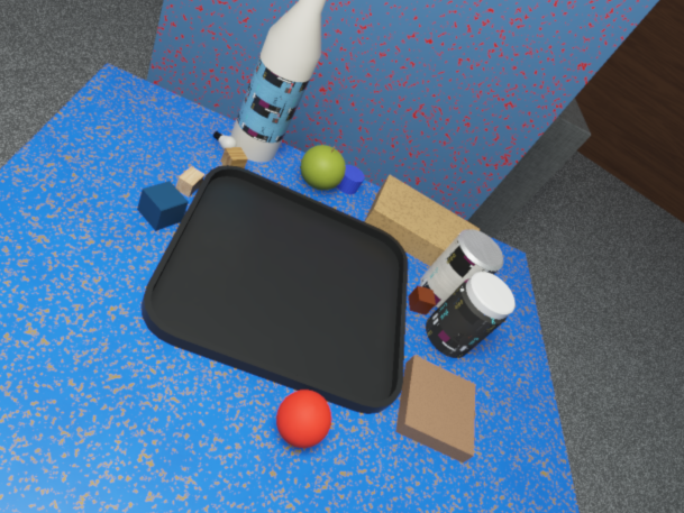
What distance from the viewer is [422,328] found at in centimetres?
74.1

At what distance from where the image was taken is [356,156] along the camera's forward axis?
1213 millimetres

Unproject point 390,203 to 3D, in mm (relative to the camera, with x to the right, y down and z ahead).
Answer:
(76, -83, 825)

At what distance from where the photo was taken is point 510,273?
923 millimetres

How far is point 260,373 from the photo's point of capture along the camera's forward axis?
575 millimetres

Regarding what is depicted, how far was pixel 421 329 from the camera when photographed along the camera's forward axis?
73.8 centimetres

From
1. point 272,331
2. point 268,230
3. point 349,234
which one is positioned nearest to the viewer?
point 272,331

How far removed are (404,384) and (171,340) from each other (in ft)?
0.93

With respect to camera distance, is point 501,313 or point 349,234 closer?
point 501,313

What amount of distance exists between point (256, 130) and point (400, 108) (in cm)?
44.4

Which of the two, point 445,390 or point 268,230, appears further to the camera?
point 268,230

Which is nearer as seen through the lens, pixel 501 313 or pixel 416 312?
pixel 501 313

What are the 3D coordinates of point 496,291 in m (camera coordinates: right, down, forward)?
(0.199, 0.045, 0.676)

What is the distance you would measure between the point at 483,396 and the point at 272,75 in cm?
51.8

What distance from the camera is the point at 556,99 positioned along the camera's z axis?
1.07m

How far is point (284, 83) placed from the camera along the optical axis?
0.72 metres

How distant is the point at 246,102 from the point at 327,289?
29.8cm

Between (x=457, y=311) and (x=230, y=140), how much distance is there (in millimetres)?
412

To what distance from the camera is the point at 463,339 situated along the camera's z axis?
0.69m

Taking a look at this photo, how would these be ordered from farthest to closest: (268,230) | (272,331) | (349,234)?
(349,234)
(268,230)
(272,331)

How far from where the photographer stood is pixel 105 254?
1.952ft

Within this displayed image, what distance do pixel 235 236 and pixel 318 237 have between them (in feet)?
0.42

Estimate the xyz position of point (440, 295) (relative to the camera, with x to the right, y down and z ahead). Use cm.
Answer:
(14.3, 5.7, 76.2)
